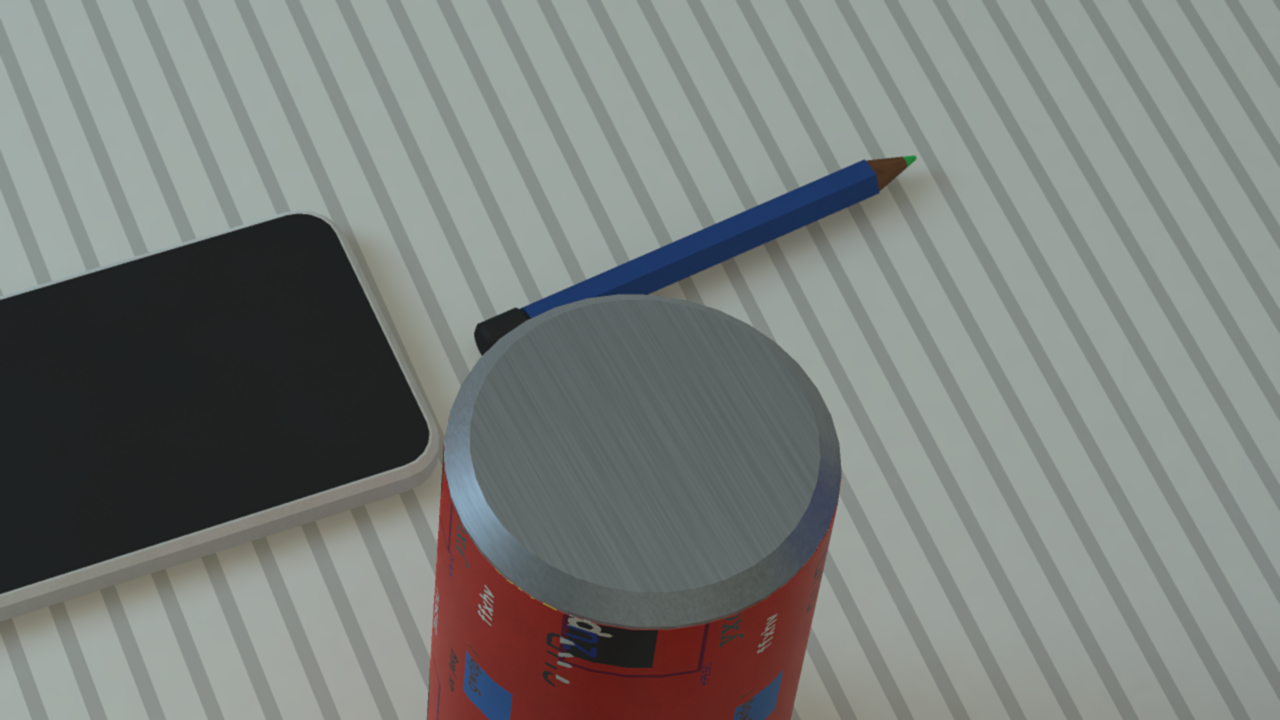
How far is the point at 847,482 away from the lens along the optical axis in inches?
30.46

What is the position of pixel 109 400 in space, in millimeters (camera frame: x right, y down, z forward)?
(-106, 8, 762)

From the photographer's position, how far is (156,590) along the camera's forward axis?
0.747 meters

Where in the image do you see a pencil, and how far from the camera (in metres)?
[713, 242], 0.795 metres

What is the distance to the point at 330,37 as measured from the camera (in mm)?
830

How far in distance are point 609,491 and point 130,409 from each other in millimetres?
169

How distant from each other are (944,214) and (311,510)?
0.156m

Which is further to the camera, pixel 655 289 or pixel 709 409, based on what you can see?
pixel 655 289

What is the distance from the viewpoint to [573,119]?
82.2 cm

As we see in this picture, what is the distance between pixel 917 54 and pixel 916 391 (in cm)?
9.0

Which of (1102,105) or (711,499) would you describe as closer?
(711,499)

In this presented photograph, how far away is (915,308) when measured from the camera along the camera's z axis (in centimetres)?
80.0

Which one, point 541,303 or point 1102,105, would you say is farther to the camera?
point 1102,105

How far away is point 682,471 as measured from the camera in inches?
24.63

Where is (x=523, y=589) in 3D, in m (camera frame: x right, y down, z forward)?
(-0.019, 0.037, 0.616)

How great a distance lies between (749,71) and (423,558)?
0.475 feet

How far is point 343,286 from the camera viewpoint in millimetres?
782

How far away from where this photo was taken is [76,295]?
77.6 centimetres
